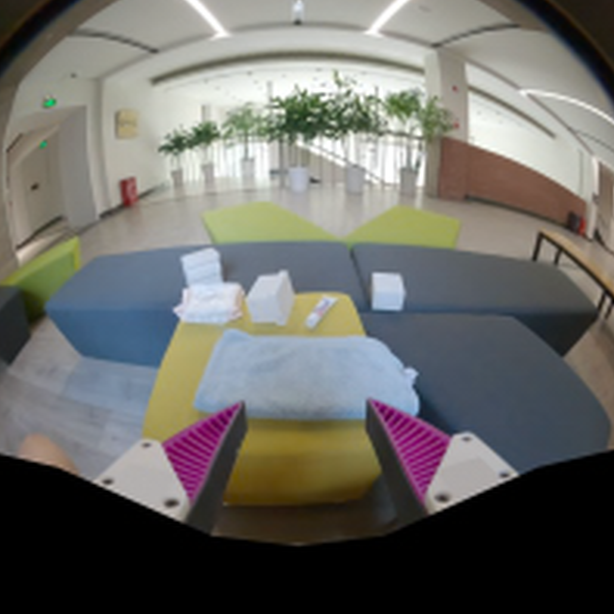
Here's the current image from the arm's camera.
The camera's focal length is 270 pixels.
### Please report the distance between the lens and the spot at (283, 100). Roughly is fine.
3.1 metres

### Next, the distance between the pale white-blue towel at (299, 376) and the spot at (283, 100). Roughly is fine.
4.1 metres

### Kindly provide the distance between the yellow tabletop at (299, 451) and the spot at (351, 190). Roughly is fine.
4.2 metres

